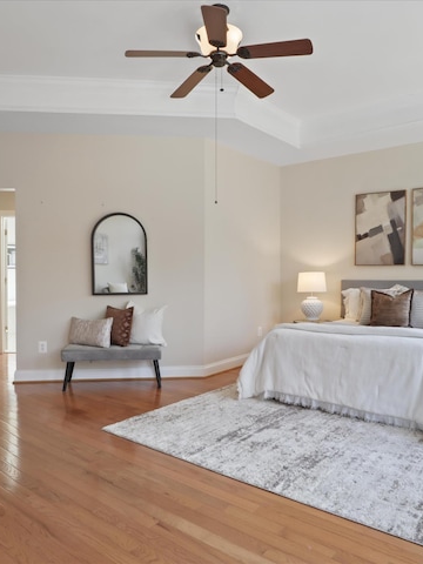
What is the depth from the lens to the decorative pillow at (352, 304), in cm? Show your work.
Edges: (351, 287), (351, 321)
Real size parallel to the image plane ≈ 39.9 cm
Size in pixels = 321 − 287 = 34 px
Focal length ≈ 440 px
Depth = focal length × real size ÷ size in pixels = 440 × 39.9 ÷ 34 = 516.4 cm
